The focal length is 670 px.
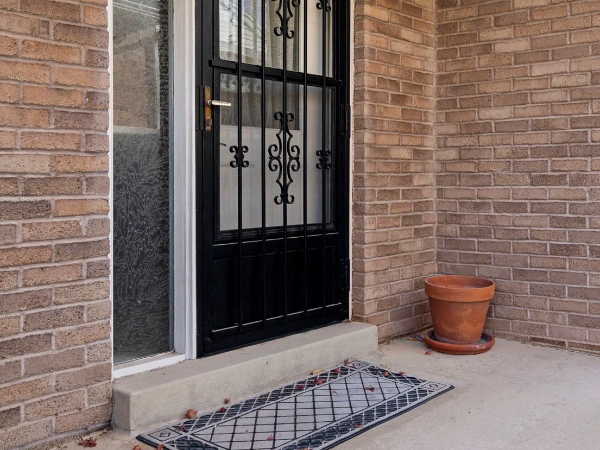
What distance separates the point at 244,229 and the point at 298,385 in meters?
0.73

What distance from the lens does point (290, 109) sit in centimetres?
330

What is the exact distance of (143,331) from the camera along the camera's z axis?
114 inches

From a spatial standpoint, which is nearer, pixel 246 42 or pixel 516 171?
pixel 246 42

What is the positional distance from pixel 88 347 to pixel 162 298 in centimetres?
46

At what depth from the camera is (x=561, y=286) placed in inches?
137

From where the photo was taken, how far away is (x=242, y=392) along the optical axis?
285 cm

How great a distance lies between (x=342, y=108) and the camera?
138 inches

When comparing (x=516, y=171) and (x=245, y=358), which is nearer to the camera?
(x=245, y=358)

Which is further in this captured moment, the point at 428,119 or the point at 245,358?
the point at 428,119

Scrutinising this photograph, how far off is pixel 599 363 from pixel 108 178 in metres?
2.42

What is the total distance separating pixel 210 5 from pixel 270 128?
627mm

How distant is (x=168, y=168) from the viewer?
9.56ft

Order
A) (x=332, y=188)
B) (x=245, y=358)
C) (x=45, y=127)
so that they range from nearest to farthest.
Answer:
(x=45, y=127) < (x=245, y=358) < (x=332, y=188)

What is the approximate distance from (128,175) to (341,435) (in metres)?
1.30

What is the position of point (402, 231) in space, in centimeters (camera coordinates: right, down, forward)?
(58, 4, 377)

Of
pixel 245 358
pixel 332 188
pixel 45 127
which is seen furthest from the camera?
pixel 332 188

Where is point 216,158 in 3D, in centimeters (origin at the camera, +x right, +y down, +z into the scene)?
(-35, -29, 296)

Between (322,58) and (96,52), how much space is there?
1277 millimetres

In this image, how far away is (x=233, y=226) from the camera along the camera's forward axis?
3090mm

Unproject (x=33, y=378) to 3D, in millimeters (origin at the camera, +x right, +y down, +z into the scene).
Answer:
(-857, 494, 2411)

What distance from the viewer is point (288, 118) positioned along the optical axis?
328cm

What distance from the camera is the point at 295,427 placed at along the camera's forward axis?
2539mm
